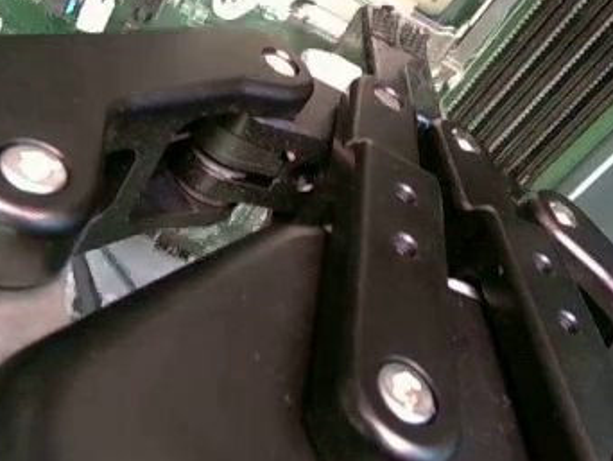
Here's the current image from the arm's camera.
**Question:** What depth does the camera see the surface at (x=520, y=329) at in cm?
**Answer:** 9.0

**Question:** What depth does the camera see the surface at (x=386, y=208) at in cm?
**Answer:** 9.4

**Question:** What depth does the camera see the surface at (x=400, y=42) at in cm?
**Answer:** 15.9

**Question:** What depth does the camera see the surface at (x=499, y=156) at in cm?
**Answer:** 22.1

